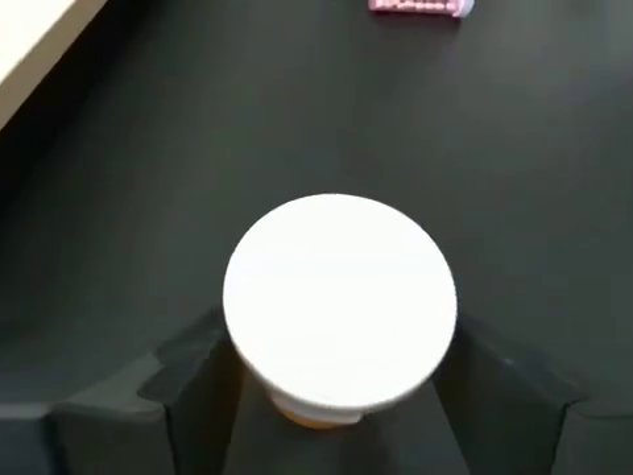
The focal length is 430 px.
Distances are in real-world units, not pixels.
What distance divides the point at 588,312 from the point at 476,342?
0.116 meters

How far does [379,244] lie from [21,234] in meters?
0.143

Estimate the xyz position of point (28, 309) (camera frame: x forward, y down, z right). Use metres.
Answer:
(0.142, 0.025, -0.100)

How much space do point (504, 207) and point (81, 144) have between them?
0.190 m

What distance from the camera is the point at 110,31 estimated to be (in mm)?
233

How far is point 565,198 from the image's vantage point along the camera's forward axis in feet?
0.655

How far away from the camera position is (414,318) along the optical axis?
8.3 cm

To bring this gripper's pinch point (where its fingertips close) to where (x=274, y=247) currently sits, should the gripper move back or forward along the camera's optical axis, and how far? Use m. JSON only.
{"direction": "back", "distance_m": 0.021}

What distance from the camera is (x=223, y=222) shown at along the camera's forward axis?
0.171 metres

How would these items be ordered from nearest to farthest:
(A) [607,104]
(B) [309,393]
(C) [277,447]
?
(B) [309,393]
(C) [277,447]
(A) [607,104]

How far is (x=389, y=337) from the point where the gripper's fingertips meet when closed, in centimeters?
3.0

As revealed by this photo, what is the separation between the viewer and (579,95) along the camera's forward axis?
24.5 cm

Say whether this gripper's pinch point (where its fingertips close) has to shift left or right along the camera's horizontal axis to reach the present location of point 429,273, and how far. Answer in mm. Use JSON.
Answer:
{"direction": "right", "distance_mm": 18}

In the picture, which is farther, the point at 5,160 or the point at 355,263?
the point at 5,160

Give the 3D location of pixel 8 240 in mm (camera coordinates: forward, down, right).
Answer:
(156, 1, -117)

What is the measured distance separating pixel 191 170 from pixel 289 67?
87 mm

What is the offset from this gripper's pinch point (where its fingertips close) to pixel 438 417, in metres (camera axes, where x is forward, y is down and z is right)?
(0.030, 0.039, 0.034)

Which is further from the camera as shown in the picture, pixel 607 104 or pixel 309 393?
pixel 607 104

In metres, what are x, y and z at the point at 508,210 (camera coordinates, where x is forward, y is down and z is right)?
(0.192, -0.012, 0.084)

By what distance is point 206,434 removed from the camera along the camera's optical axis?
2.89 inches

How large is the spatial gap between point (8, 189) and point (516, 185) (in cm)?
22.0

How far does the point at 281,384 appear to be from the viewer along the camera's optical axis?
0.075 m

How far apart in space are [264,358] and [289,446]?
0.221 feet

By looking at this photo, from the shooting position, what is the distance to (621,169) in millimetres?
214

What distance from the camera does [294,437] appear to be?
0.131m

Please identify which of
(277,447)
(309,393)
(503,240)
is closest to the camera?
(309,393)
